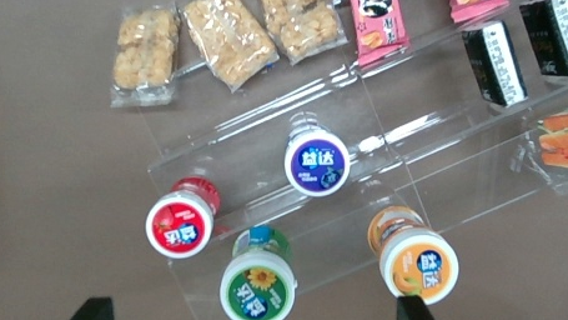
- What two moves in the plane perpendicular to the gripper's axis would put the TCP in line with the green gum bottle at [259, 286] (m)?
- Left: 0.014 meters / down: 0.080 meters
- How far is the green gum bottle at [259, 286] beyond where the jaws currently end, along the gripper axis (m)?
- 0.184 meters
